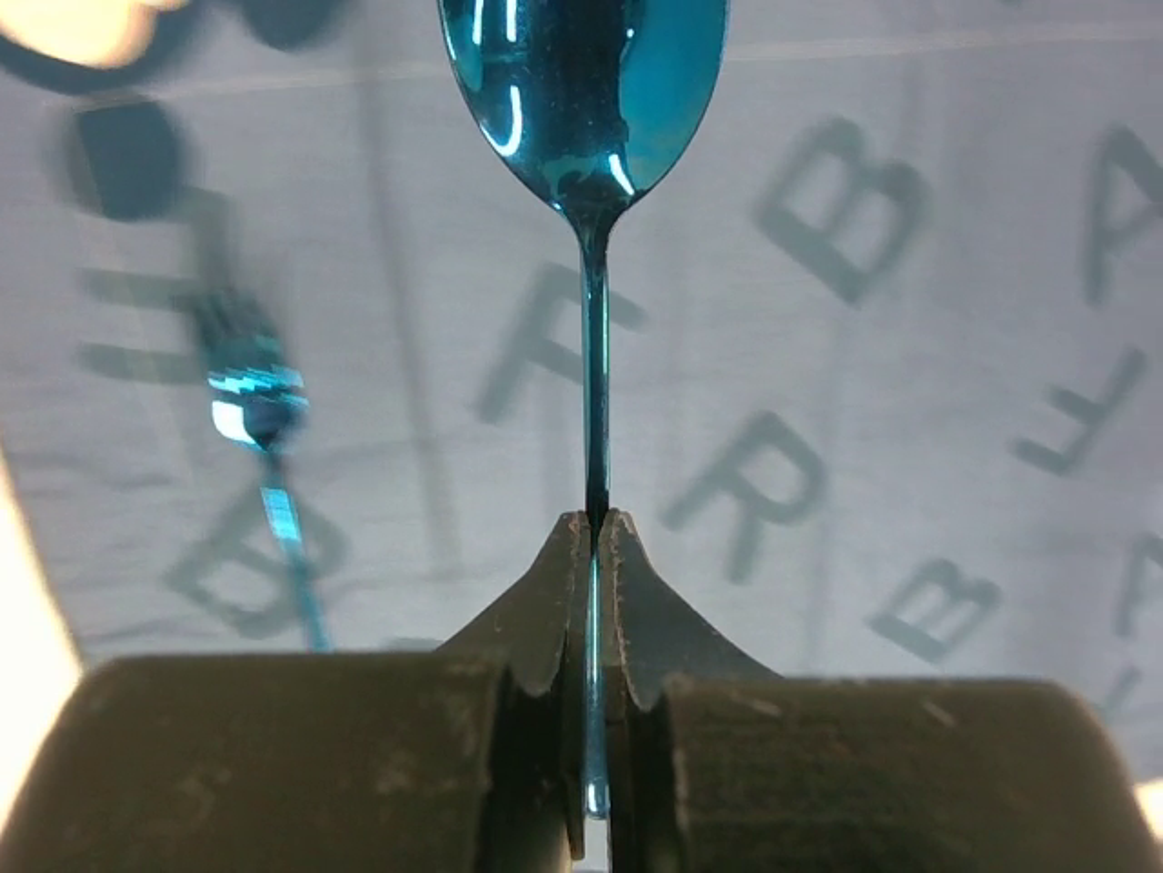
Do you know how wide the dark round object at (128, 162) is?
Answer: roughly 0.030 metres
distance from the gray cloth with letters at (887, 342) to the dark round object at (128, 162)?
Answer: roughly 0.242 metres
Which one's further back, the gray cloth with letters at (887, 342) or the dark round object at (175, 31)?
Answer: the gray cloth with letters
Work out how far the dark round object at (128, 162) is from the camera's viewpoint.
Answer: roughly 0.190 metres
